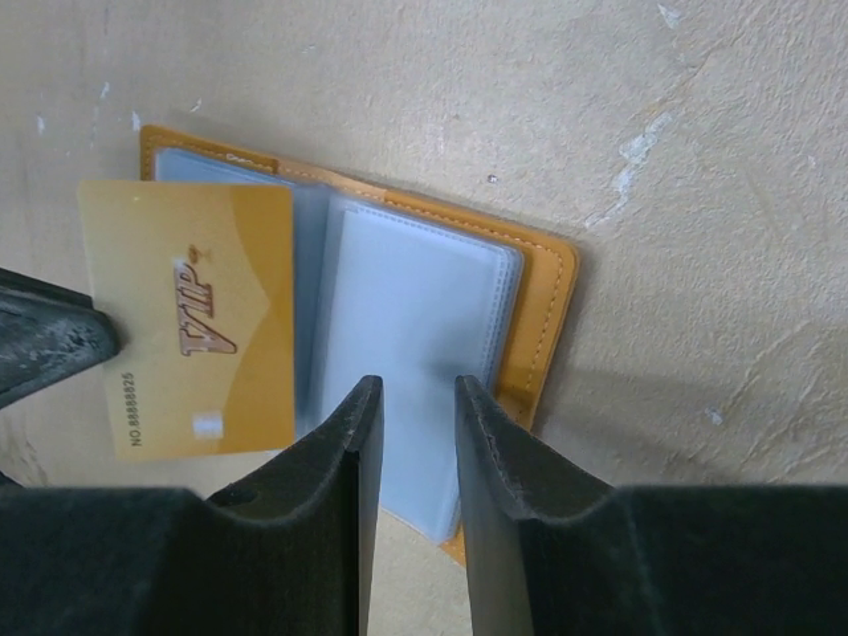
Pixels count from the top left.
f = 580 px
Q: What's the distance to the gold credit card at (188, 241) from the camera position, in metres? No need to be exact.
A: 0.16 m
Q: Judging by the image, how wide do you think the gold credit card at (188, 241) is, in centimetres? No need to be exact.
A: 5 cm
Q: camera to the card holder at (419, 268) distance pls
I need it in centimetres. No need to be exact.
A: 15 cm
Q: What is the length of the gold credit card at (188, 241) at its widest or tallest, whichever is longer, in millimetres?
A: 81 mm
